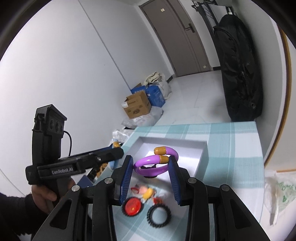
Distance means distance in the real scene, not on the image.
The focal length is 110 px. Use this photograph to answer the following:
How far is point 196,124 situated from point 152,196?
247 millimetres

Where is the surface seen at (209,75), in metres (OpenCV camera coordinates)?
(1.085, -0.991, 1.753)

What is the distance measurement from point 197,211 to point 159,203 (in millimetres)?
170

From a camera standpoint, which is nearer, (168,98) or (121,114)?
(121,114)

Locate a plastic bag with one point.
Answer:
[279,192]

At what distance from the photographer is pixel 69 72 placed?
79.6cm

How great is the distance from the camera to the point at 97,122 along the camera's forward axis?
1084mm

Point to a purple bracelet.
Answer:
[157, 170]

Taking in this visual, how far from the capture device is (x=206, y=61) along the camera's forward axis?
182.0 centimetres

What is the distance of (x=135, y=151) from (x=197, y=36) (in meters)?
2.392

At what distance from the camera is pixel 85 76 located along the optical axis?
94.0 centimetres

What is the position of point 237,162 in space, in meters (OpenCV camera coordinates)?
(0.183, 0.070, 0.182)

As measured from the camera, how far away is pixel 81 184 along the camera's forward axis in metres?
0.796

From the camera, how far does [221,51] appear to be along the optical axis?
0.913ft

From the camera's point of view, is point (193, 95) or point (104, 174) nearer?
point (104, 174)

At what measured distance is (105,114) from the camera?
3.796 feet

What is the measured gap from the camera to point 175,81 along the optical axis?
7.110ft

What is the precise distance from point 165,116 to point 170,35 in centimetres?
185.0

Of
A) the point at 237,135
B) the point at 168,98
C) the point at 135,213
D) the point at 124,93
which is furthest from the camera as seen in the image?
the point at 168,98
